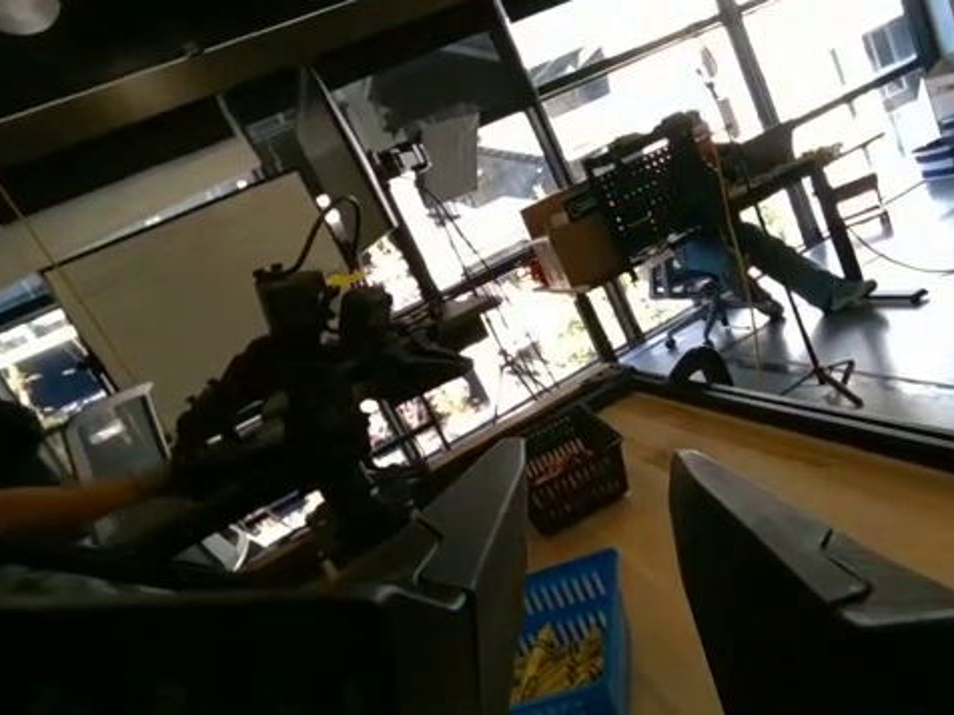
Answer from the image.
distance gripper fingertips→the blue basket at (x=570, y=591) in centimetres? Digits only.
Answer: 31
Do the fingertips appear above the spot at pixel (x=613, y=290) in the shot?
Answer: no
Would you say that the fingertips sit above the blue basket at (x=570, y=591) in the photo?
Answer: yes
